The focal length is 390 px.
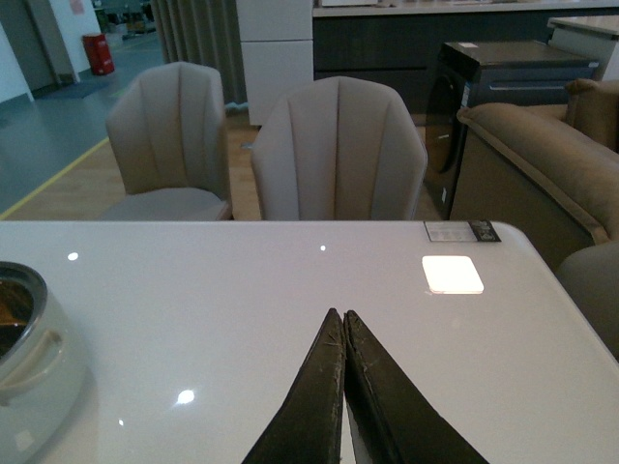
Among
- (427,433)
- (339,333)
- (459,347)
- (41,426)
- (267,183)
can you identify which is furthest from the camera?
(267,183)

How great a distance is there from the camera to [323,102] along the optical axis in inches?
40.26

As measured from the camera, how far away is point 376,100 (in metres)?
1.015

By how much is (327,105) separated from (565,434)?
0.859m

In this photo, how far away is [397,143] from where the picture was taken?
101.9cm

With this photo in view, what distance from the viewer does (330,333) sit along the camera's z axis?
0.287 ft

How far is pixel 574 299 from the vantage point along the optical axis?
24.79 inches

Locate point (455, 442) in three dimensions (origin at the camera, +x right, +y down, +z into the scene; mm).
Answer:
(23, 33, 61)

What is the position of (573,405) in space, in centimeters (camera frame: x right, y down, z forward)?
(32.3, 20.7, 46.7)

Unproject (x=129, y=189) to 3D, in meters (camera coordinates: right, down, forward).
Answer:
(-0.696, -0.180, 1.477)

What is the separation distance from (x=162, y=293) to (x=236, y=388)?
0.240 metres

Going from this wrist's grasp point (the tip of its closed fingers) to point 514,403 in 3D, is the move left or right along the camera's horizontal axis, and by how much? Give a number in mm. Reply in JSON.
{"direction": "right", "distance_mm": 244}

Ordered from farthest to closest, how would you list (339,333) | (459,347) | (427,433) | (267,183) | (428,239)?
1. (267,183)
2. (428,239)
3. (459,347)
4. (339,333)
5. (427,433)

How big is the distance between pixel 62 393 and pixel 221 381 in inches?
6.90

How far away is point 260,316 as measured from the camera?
1.955 ft

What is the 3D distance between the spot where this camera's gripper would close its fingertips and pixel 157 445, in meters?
0.425

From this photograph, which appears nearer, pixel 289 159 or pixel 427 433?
pixel 427 433

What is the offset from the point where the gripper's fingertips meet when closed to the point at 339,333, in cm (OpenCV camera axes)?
(-0.1, 0.0, -1.2)

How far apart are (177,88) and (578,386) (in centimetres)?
132.0

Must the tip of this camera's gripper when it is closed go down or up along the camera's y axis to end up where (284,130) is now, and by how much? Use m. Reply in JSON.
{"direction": "up", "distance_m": 0.305}

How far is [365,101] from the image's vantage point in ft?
3.339

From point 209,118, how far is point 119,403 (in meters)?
1.019

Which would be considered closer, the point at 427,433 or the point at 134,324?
the point at 427,433

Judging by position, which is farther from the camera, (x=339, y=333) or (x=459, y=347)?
(x=459, y=347)

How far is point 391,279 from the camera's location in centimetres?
66.7

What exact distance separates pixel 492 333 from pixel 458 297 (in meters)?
0.082

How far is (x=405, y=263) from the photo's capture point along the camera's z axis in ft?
2.302
